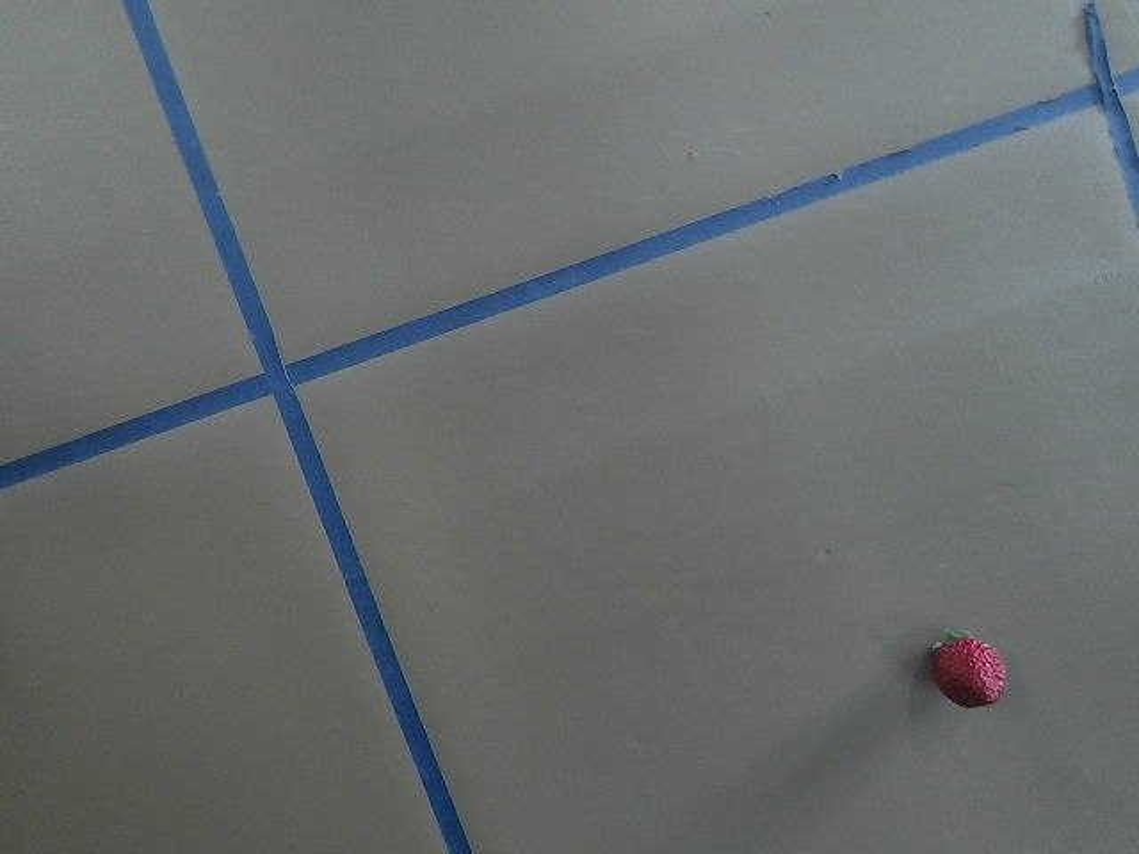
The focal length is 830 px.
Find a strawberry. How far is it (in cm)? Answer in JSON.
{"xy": [967, 666], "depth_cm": 36.5}
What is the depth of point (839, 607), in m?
0.384
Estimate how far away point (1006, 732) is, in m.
0.392
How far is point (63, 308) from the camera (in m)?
0.357
